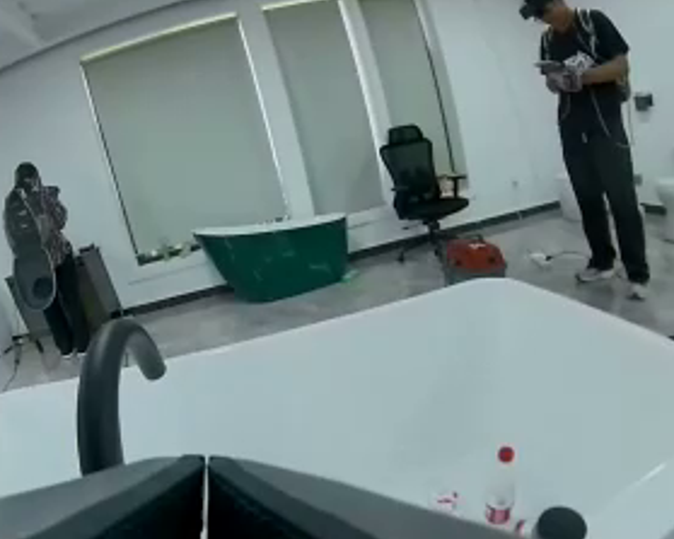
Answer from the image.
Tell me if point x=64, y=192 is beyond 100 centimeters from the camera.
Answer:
Yes
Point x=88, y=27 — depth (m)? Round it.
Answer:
Approximately 2.34 meters
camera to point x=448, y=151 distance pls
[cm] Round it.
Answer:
Approximately 399 centimeters
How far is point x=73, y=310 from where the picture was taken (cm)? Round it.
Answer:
Approximately 235 centimeters
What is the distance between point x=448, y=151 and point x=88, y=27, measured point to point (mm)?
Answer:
Approximately 3752 millimeters
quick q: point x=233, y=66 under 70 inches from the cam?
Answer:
No
